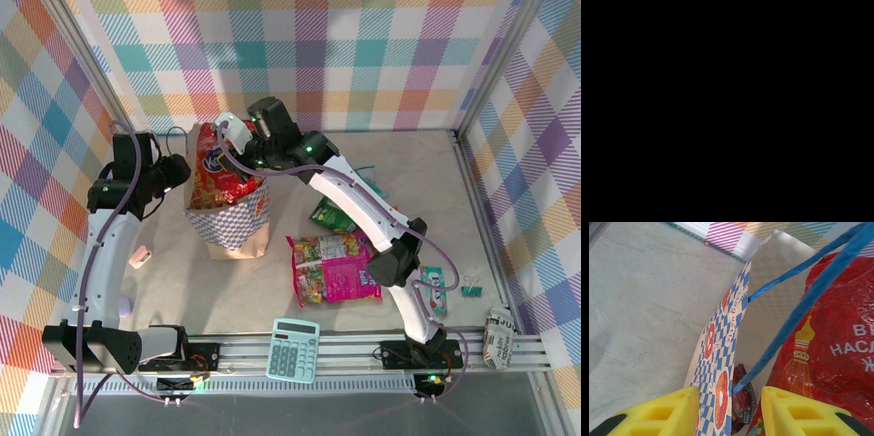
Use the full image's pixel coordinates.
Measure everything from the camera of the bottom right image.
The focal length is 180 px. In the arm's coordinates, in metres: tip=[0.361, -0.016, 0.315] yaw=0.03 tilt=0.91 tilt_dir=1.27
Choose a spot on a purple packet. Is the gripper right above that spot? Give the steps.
Purple packet: at (745, 401)
Spot straight below the gripper: (671, 400)
Offset right in the image ≈ 0.141 m
Offset up in the image ≈ -0.001 m
Image right, in the arm's axes = (cos(yaw), sin(yaw)) = (cos(0.03), sin(0.03)) = (1.000, 0.030)
Image up, in the arm's axes = (-sin(yaw), cos(yaw)) = (-0.030, 1.000)
Move = offset right · image right + offset up · image up = 0.141 · (1.000, 0.030) + (-0.001) · (-0.030, 1.000) = (0.141, 0.003) m
New position = tip + move = (0.361, -0.016) + (0.141, 0.003) = (0.502, -0.013) m
Distance to move = √(0.141² + 0.003²) = 0.141 m
Lined up (within 0.02 m)? 0.141 ≥ 0.02, so no
